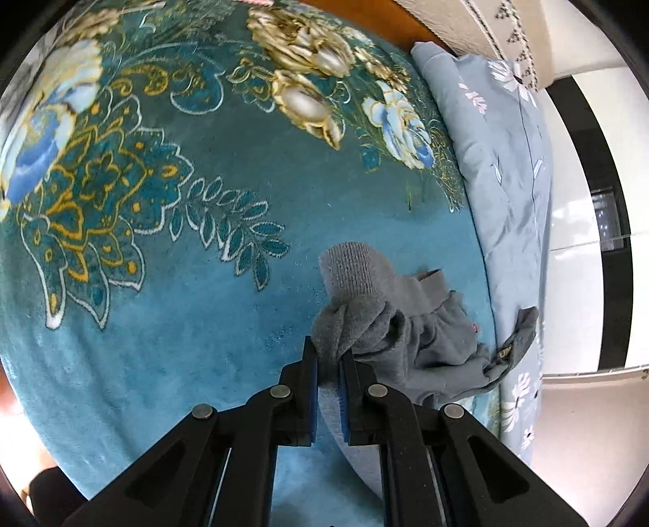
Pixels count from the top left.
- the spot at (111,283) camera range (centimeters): 12
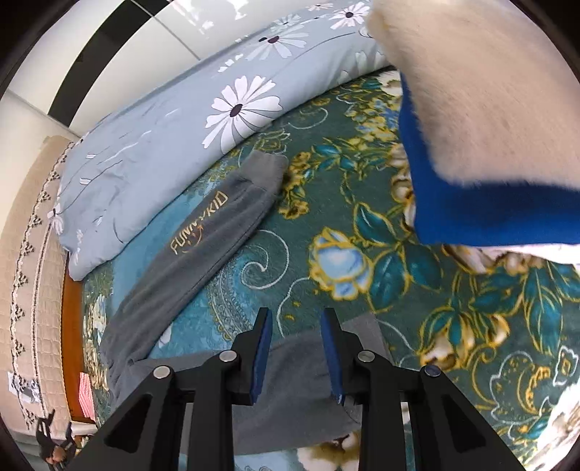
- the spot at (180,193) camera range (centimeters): 47
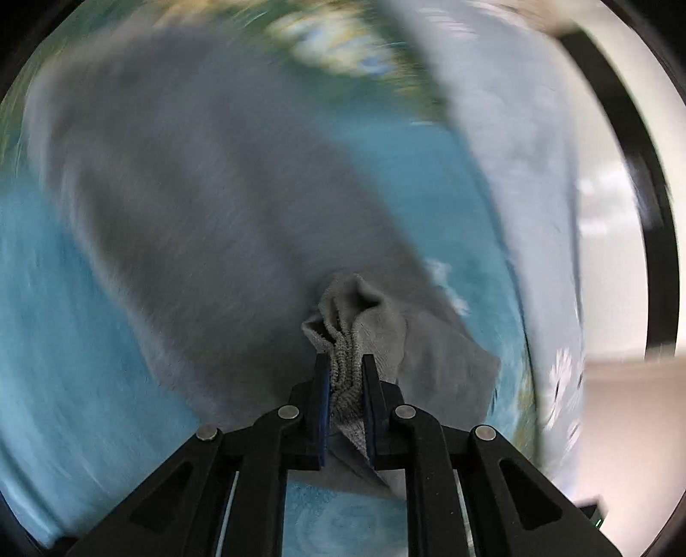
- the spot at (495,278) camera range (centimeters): 32
